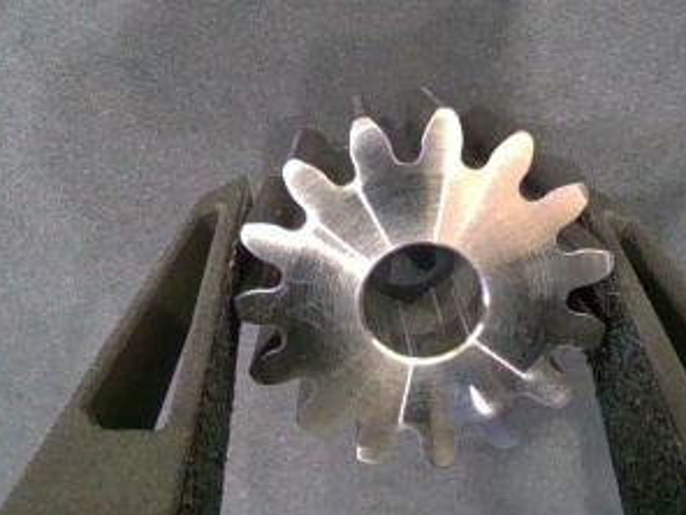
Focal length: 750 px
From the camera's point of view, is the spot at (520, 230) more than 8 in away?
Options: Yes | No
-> No
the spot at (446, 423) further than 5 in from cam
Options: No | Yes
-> No
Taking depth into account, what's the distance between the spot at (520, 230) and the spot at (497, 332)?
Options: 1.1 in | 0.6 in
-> 0.6 in
